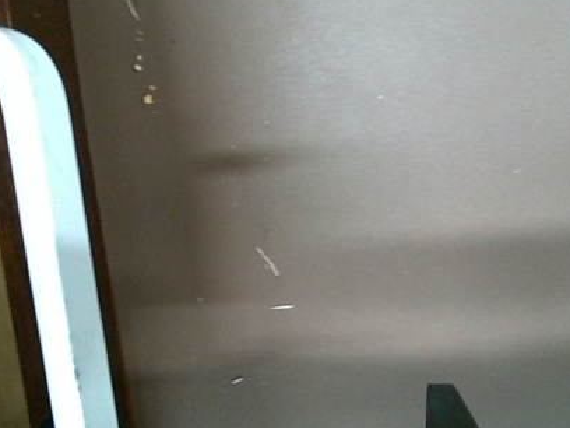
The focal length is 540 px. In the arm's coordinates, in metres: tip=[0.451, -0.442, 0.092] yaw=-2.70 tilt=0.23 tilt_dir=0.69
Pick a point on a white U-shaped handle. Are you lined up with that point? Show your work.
White U-shaped handle: at (23, 70)
Going straight down, the gripper lands at: (326, 291)
Offset right in the picture ≈ -0.038 m
Offset up in the picture ≈ 0.095 m
Picture right, in the arm's axes = (cos(yaw), sin(yaw)) = (cos(-2.70), sin(-2.70)) = (-0.904, -0.427)
Picture up, in the arm's axes = (-sin(yaw), cos(yaw)) = (0.427, -0.904)
Move = offset right × picture right + offset up × picture up = -0.038 × (-0.904, -0.427) + 0.095 × (0.427, -0.904) = (0.075, -0.070) m
Target = tip + move = (0.451, -0.442) + (0.075, -0.070) = (0.526, -0.512) m
Distance to move = √(0.075² + (-0.070)²) = 0.103 m
Lined up (within 0.02 m)? 0.103 ≥ 0.02, so no
